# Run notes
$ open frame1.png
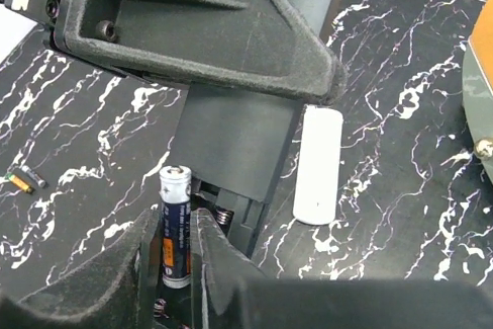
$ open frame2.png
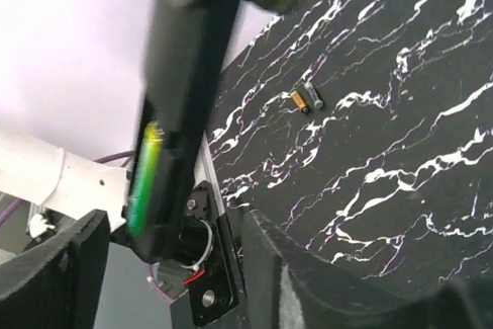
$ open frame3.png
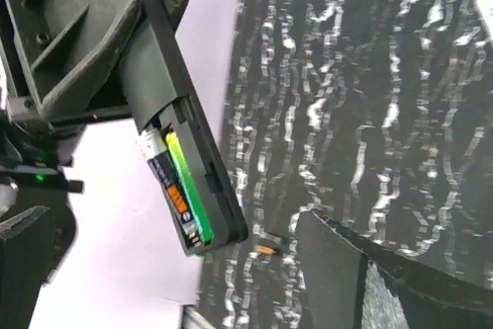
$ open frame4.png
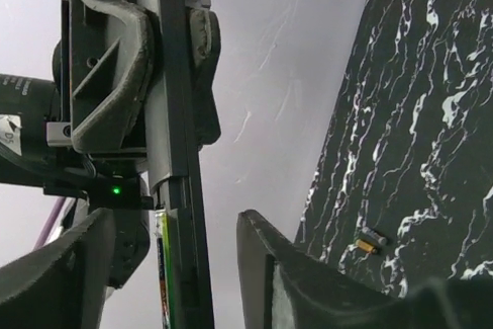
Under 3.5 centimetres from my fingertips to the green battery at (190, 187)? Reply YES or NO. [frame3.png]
YES.

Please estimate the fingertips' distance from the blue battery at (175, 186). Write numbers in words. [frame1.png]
Two centimetres.

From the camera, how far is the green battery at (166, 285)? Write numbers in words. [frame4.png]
Twelve centimetres.

